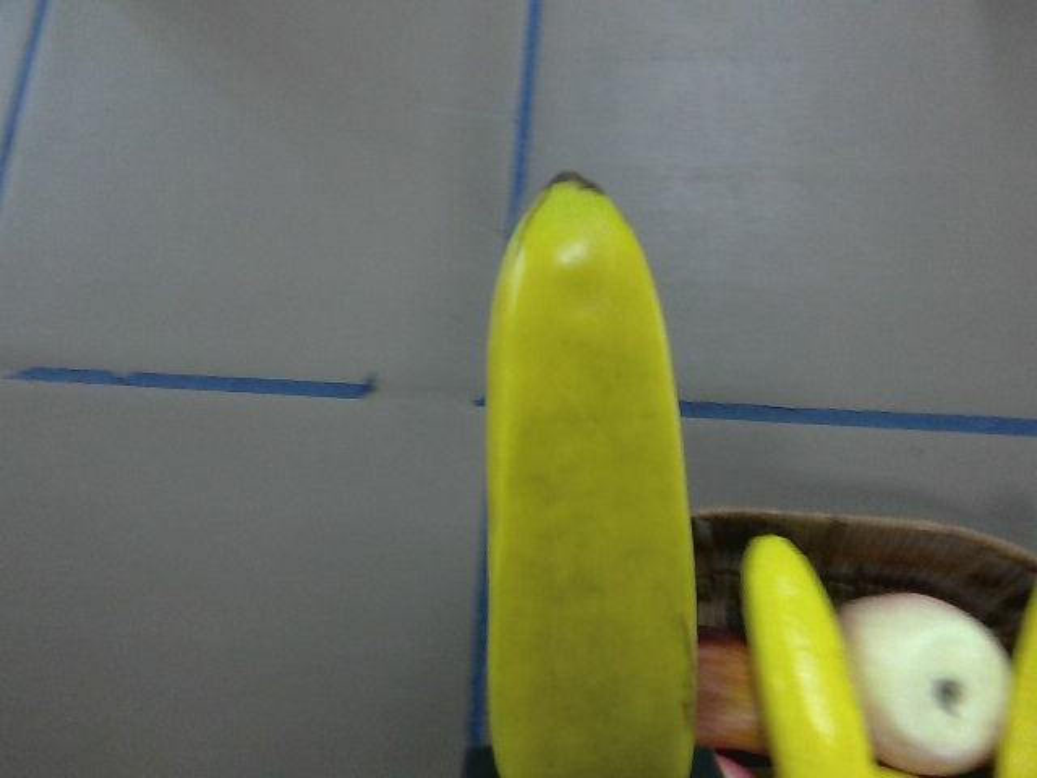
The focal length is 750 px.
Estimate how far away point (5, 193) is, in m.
0.56
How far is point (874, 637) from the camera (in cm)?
34.3
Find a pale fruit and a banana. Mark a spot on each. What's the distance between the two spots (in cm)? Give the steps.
Pale fruit: at (930, 668), depth: about 33.1 cm
Banana: at (592, 576), depth: about 12.1 cm
Offset in the image plane: about 19.4 cm
Depth offset = 33.1 - 12.1 = 21.0 cm
Straight-line distance = sqrt(offset in the image plane^2 + depth offset^2) = sqrt(19.4^2 + 21.0^2) = 28.6 cm
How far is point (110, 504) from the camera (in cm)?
49.0
